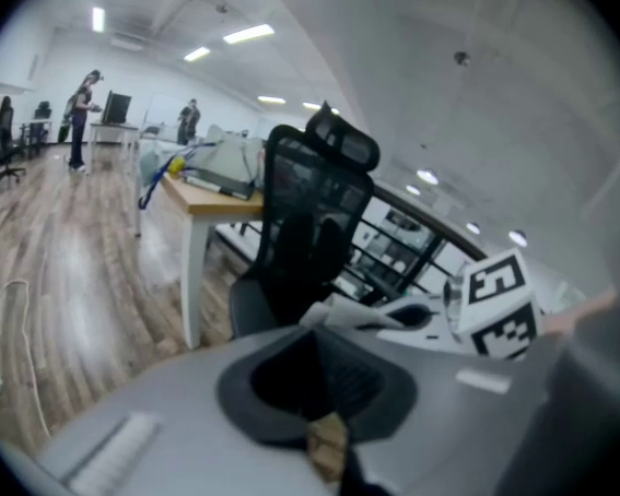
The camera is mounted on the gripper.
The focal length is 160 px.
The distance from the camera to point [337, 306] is 17.9 cm.
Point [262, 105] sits 451.5 cm from the camera.
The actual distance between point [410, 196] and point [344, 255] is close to 617.3 cm.
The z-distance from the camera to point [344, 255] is 76.6 cm.
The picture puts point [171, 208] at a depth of 150.9 cm.
